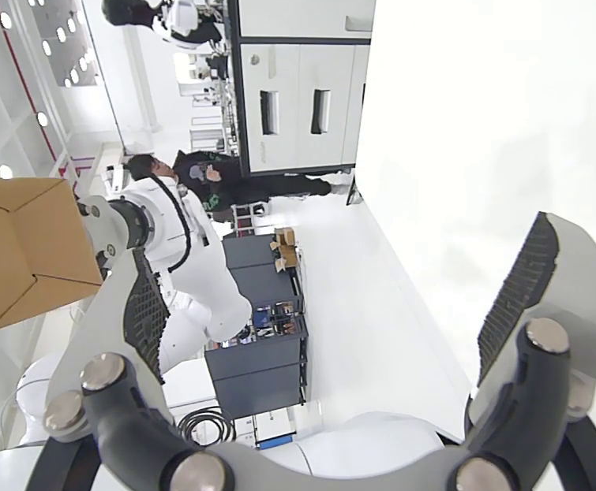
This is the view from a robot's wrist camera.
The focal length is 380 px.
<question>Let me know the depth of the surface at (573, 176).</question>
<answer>27 centimetres</answer>
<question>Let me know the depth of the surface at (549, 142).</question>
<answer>29 centimetres</answer>
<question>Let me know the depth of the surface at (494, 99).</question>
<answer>35 centimetres</answer>
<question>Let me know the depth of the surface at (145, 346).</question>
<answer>10 centimetres</answer>
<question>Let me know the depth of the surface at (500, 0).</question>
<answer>31 centimetres</answer>
